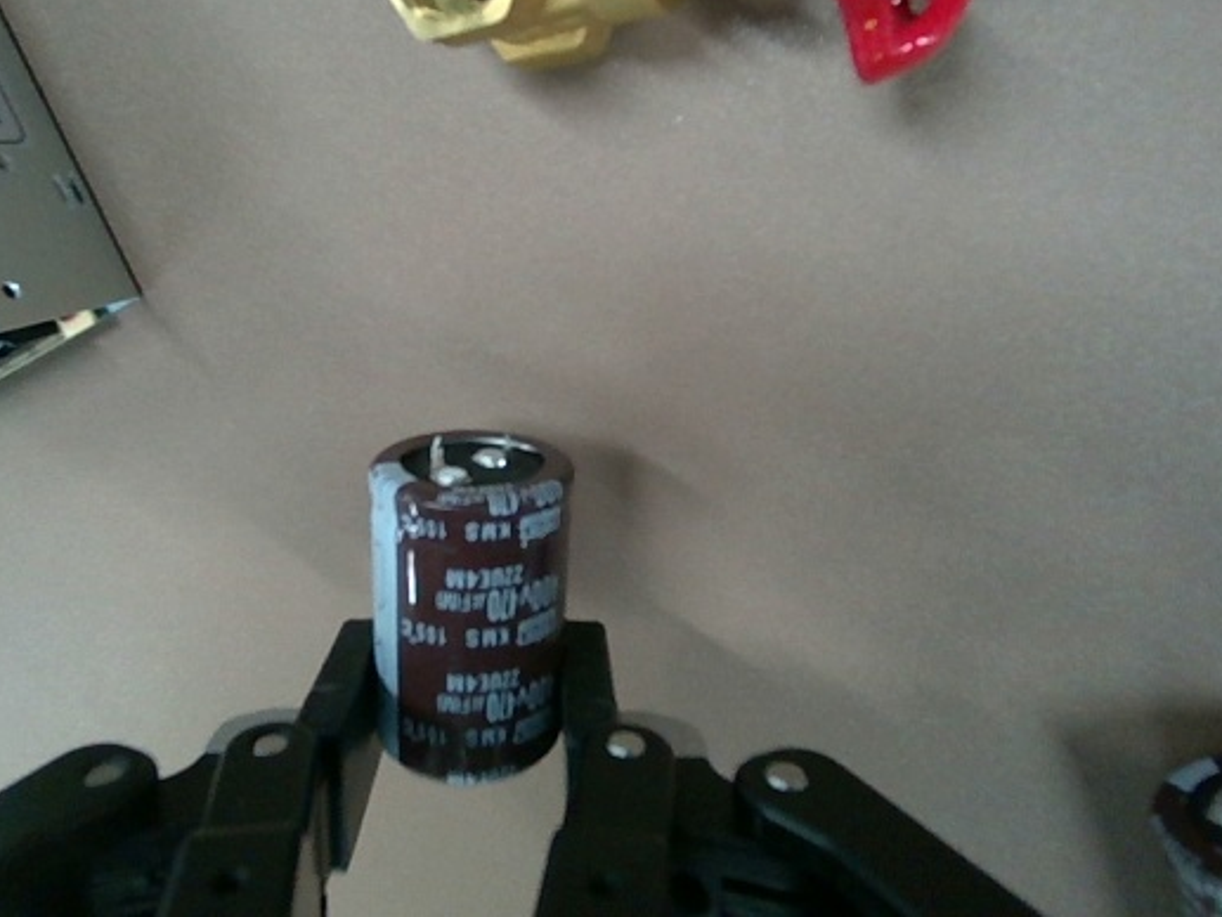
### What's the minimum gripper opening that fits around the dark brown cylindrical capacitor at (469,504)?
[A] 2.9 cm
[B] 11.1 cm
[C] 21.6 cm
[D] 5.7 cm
A

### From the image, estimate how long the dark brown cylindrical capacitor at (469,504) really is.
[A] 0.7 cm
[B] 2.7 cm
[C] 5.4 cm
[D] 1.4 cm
C

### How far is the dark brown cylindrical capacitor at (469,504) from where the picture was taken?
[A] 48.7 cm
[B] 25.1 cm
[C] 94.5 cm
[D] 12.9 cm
D

